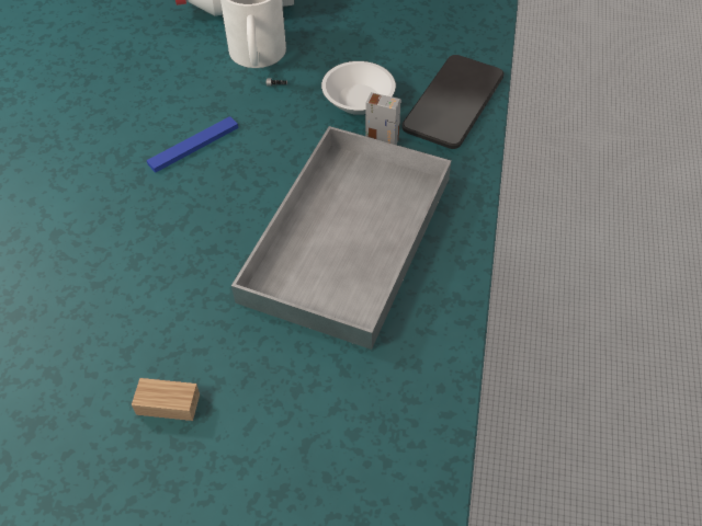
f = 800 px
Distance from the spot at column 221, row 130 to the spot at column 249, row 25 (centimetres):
12.6
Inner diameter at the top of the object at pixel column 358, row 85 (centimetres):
7.7
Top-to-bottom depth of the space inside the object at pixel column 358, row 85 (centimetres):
2.0
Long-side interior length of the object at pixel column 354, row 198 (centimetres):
22.9
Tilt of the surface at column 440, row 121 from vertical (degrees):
90
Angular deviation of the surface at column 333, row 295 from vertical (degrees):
90
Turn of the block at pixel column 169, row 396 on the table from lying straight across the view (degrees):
7
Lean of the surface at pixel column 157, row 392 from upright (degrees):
90
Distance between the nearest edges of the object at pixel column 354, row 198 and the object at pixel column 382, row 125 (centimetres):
1.8
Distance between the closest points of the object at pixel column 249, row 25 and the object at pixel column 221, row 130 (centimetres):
7.2
